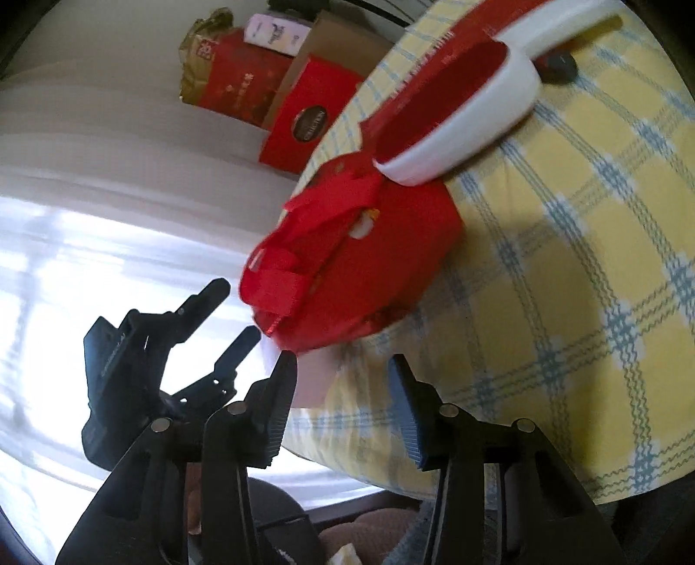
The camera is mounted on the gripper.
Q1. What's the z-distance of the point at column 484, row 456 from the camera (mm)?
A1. It's about 61 millimeters away.

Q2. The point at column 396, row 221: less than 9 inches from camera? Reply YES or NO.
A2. YES

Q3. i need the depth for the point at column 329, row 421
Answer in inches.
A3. About 7.7 inches from the camera.

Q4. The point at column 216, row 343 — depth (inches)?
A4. Estimated at 22.4 inches.

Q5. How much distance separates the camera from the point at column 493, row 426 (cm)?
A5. Roughly 7.0 centimeters from the viewpoint.

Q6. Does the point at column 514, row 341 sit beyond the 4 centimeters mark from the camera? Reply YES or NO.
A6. YES

